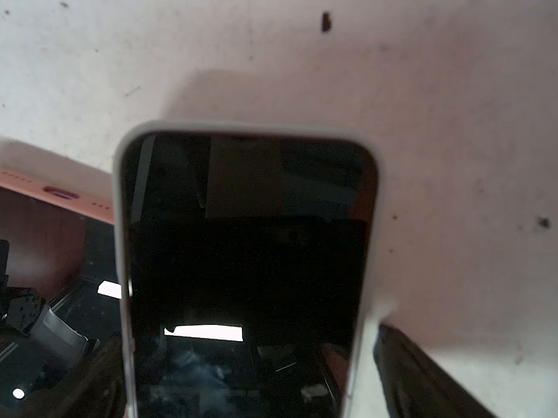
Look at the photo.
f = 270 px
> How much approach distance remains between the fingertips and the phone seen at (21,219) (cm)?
2.1
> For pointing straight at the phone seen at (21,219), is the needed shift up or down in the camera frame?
up
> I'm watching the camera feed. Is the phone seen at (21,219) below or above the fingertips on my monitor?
above
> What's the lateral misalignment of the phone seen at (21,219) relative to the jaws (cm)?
left: 8.3
